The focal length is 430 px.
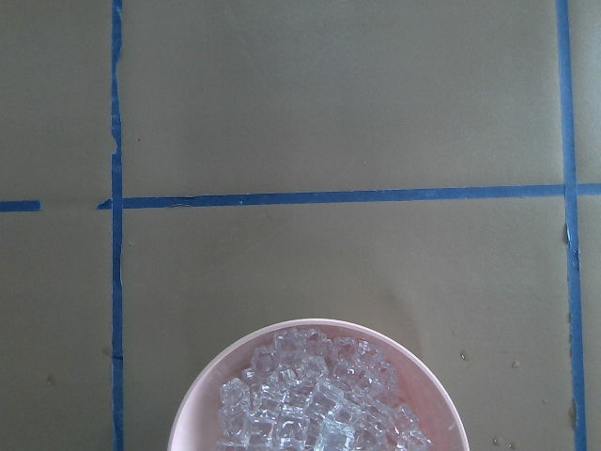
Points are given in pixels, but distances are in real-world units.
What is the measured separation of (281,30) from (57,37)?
21.1cm

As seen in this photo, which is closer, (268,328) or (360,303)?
(268,328)

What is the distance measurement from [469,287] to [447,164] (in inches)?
4.37

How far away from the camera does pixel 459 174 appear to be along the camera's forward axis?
1.271ft

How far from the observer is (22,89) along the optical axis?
407mm

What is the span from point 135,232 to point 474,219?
306mm

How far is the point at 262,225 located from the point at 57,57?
250 millimetres

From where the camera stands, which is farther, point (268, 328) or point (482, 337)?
point (482, 337)

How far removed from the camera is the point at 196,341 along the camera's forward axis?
39.3cm

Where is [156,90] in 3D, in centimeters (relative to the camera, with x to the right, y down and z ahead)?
(-13.4, -12.3, 40.1)

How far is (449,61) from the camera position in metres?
0.390

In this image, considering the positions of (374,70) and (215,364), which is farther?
(374,70)

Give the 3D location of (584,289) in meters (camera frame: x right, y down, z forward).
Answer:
(0.248, 0.058, 0.380)

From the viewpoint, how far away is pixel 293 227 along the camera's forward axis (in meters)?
0.393

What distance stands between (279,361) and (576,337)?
0.854 ft

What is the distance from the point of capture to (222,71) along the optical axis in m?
0.399

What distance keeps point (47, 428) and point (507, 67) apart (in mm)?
531

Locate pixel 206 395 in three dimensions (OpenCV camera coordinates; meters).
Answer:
(-0.072, 0.129, 0.327)

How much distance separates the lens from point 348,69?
39.4cm

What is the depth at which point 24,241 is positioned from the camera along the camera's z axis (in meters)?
0.402

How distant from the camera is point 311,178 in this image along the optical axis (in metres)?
0.393
